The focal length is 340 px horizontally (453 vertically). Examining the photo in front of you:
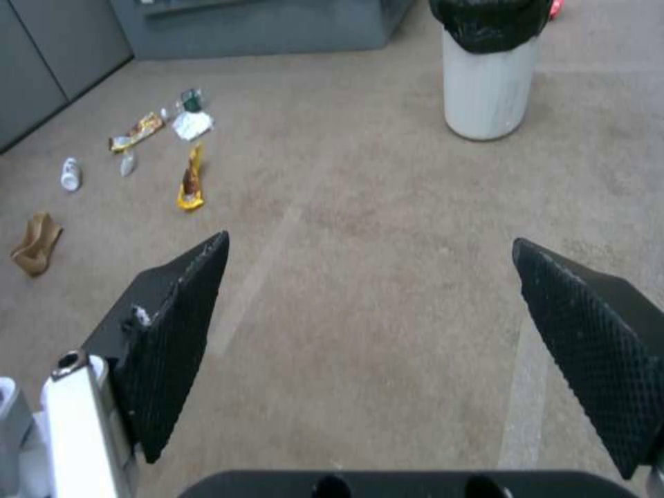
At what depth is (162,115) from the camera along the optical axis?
4.209 feet

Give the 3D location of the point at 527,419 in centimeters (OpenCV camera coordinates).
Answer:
(26.9, 17.1, 46.5)

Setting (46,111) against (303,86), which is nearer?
(303,86)

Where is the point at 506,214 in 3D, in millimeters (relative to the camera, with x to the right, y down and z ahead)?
(356, -62, 691)

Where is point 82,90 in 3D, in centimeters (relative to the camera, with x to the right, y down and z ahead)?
(-126.8, -62.4, 168.6)

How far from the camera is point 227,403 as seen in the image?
0.569 m

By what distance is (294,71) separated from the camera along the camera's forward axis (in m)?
1.324

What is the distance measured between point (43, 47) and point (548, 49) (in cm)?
207.0

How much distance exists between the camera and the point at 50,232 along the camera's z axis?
97.8cm

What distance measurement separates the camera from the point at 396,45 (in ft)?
4.168

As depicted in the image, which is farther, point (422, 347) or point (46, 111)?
point (46, 111)

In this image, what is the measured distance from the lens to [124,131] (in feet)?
4.346

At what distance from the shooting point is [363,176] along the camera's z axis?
0.857m

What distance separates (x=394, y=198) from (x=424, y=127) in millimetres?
240

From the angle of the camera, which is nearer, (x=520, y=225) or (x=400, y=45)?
(x=520, y=225)

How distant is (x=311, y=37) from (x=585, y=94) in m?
0.949

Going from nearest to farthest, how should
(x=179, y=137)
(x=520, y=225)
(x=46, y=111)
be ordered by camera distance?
(x=520, y=225) → (x=179, y=137) → (x=46, y=111)

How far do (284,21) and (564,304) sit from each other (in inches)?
58.17

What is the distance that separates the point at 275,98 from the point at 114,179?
1.910 ft

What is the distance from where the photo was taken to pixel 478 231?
680mm

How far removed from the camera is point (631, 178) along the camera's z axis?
67.4cm

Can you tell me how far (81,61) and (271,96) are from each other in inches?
45.21

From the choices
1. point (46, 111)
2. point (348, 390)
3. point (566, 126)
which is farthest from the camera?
point (46, 111)
